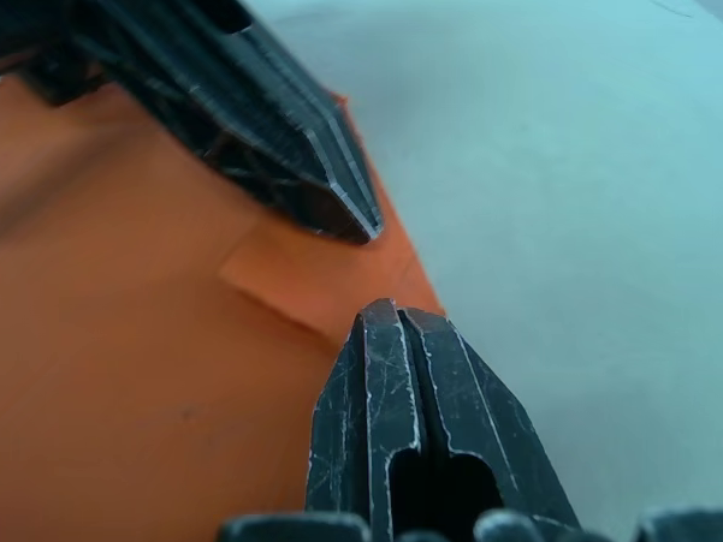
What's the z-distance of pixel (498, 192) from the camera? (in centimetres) It's roughly 13.7cm from the lens.
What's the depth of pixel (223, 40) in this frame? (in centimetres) Somewhere near 9.4cm.
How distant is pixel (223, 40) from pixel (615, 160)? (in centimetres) Approximately 12.4cm.
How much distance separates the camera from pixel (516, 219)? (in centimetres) Roughly 13.2cm.
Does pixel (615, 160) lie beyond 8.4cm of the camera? yep
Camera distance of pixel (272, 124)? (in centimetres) Maybe 9.8cm.
